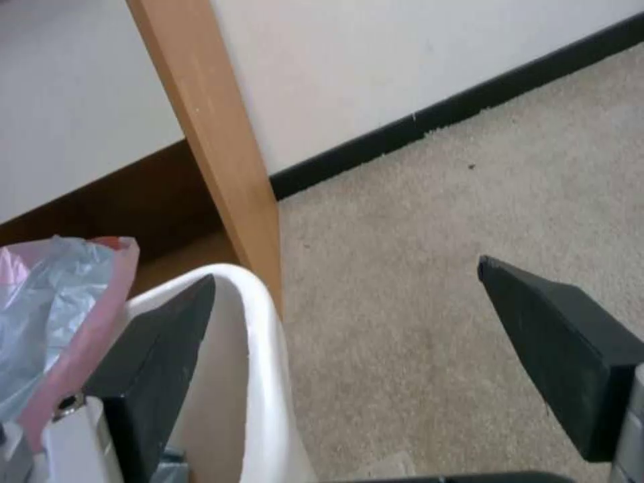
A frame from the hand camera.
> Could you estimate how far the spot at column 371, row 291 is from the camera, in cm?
54.5 centimeters
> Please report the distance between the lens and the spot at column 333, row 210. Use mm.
717 millimeters
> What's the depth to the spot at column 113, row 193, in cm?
72.3 centimeters
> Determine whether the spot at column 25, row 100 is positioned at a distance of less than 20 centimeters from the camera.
Nope
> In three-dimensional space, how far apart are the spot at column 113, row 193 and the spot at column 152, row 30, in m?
0.490 meters
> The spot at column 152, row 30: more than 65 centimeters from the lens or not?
Nope
